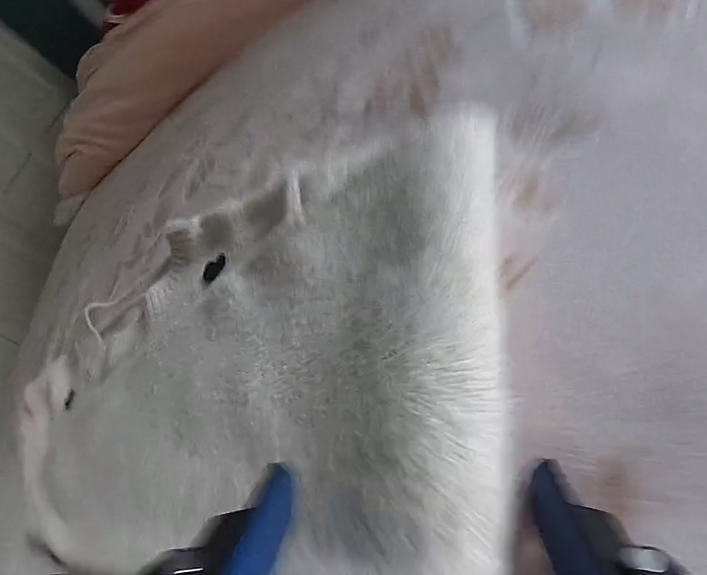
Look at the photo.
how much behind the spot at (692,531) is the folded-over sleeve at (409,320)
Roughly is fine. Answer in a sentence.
Along the optical axis, the folded-over sleeve at (409,320) is offset behind the spot at (692,531) by 64 mm.
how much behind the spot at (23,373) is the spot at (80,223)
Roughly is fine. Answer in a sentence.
Along the optical axis, the spot at (80,223) is offset behind the spot at (23,373) by 206 mm.
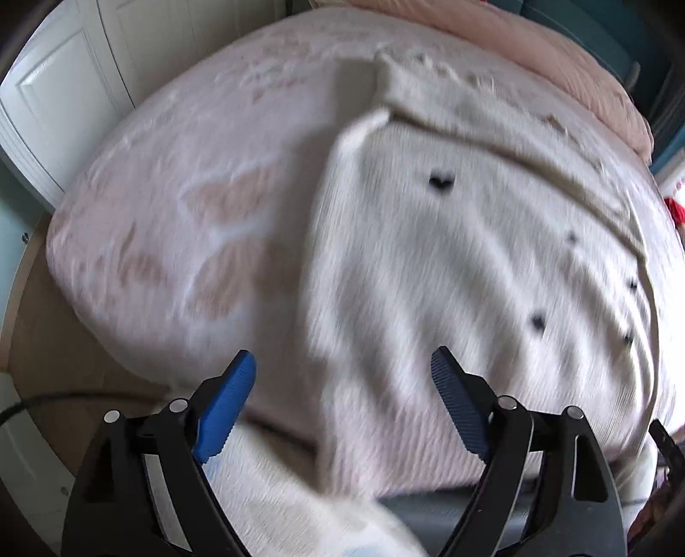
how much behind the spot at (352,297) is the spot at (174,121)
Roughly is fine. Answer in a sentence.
Along the optical axis, the spot at (174,121) is offset behind the spot at (352,297) by 49 mm.
